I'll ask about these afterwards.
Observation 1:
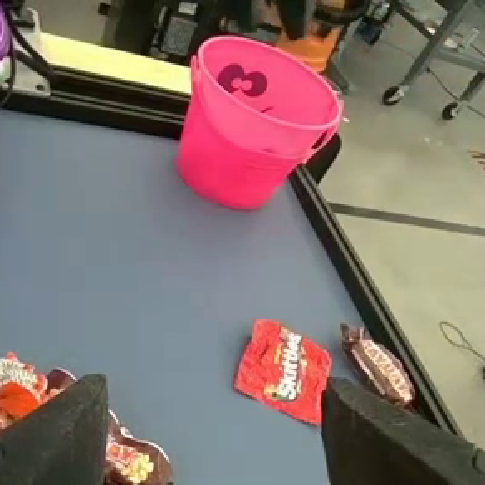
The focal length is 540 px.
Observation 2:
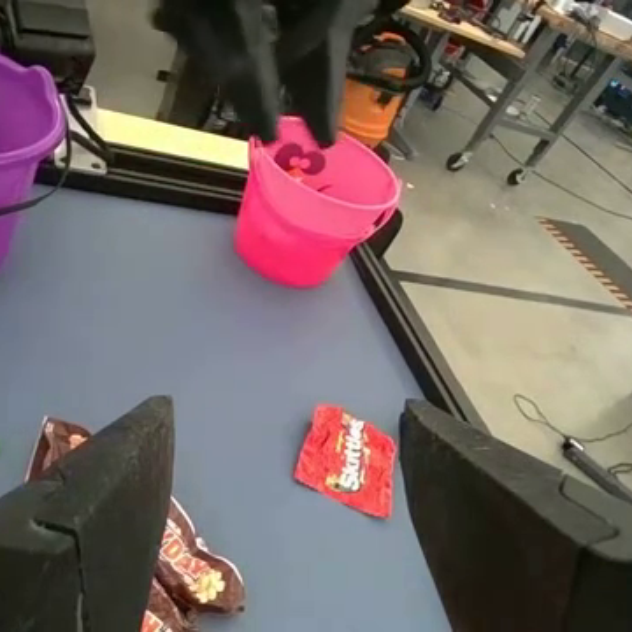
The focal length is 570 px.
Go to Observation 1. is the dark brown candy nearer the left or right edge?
right
